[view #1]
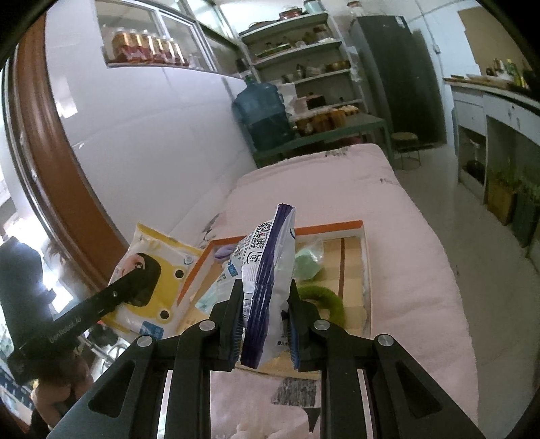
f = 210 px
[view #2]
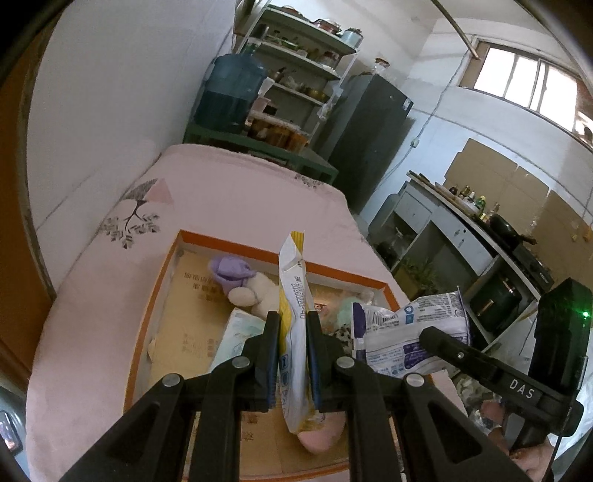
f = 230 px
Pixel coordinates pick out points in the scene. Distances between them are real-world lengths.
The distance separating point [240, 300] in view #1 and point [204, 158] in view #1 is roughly 698 millimeters.
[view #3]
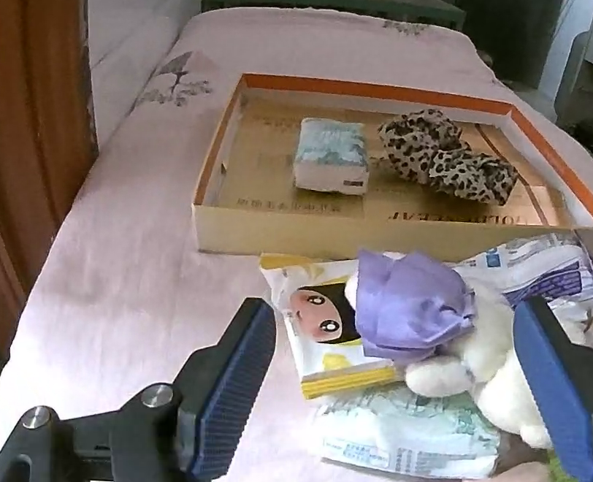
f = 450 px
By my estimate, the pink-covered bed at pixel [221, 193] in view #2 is 402 millimeters from the camera.
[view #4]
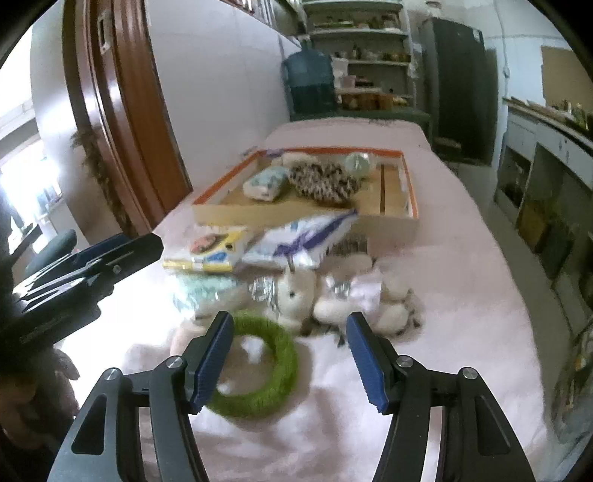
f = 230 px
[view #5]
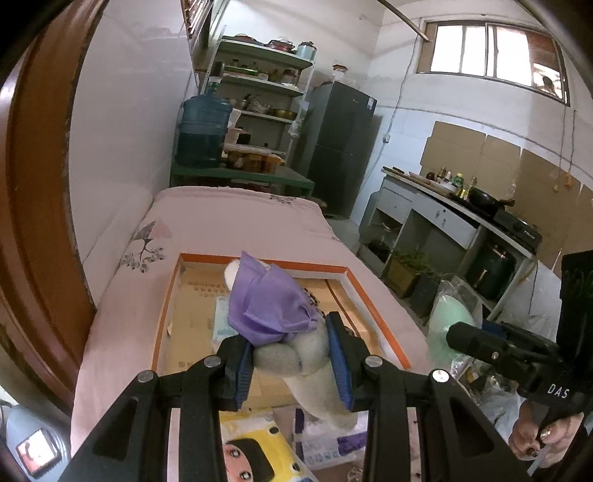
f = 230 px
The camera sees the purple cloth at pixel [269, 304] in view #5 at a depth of 95 millimeters.
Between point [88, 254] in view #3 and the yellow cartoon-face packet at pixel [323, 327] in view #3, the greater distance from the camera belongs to point [88, 254] in view #3.
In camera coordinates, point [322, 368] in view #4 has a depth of 145 millimeters.
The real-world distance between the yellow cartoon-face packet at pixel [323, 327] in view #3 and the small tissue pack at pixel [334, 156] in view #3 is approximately 143 millimeters.
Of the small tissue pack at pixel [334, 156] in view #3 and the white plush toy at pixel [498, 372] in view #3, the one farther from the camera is the small tissue pack.
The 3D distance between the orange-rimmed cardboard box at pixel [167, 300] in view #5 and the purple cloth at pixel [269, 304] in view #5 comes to 210 millimeters.
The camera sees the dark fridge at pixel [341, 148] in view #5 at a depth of 2160 millimeters.
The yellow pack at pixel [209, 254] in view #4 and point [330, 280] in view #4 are 116 millimeters apart.
